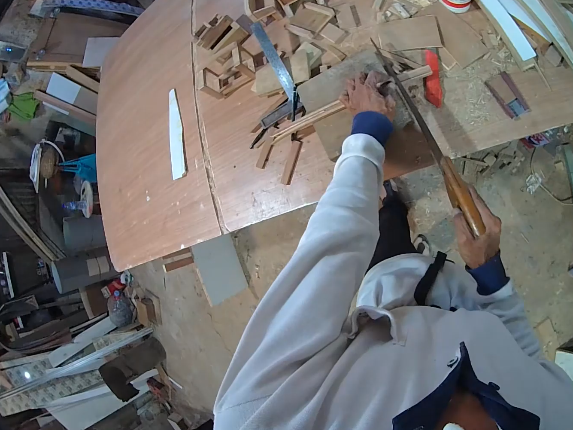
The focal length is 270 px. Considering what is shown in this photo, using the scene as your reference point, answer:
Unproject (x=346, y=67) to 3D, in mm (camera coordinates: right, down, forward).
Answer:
(112, -311, 484)

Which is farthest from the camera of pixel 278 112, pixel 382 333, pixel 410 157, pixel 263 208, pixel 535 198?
pixel 535 198

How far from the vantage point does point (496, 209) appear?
3.231 ft

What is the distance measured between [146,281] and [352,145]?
8.261 ft

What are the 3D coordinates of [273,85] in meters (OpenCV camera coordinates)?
(-0.043, -0.299, 0.565)

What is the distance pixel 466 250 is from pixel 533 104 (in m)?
0.388

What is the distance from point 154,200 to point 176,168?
17.0cm

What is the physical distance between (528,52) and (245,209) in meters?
0.773

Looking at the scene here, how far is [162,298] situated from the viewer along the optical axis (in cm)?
213.5

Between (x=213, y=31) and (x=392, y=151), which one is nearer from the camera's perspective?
(x=392, y=151)

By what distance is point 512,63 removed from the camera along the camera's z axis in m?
0.343

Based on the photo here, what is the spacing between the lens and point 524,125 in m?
0.355

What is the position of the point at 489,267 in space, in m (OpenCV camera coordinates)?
(0.294, 0.083, 0.301)

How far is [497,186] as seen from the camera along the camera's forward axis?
0.971 m

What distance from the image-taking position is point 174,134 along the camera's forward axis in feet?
2.495

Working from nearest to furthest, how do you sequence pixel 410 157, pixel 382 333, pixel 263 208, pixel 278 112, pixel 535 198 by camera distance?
pixel 382 333, pixel 410 157, pixel 278 112, pixel 263 208, pixel 535 198

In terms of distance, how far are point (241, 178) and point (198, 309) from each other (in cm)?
162.1

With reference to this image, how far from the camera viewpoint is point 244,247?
1.622m

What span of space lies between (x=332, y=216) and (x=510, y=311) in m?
0.315

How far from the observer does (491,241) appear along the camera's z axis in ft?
0.950

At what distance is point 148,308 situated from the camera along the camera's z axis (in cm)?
217.2

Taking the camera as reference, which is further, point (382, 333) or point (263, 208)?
point (263, 208)
